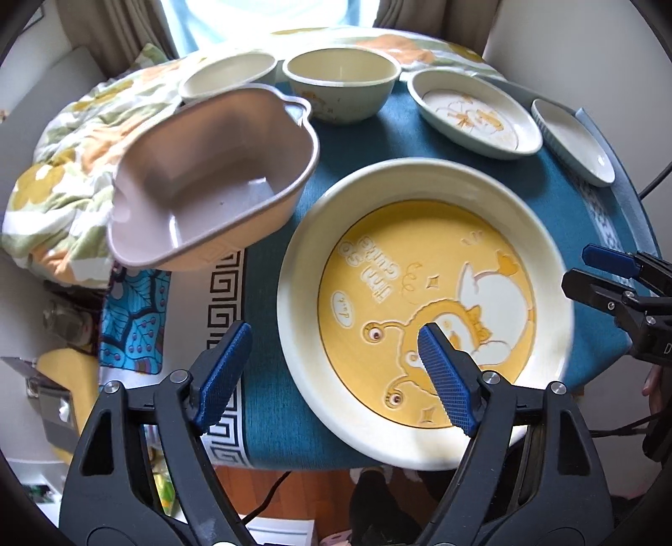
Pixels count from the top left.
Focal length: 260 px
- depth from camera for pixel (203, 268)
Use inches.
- ~6.8 inches
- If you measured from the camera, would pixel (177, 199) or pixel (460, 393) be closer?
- pixel (460, 393)
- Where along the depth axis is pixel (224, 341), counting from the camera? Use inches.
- ~3.6 inches
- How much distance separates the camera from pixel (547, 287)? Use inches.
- ~5.5 inches
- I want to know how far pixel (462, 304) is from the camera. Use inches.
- ~6.2 inches
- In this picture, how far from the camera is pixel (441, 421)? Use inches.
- ~4.8 inches
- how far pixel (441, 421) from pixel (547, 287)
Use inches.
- ~4.7 inches
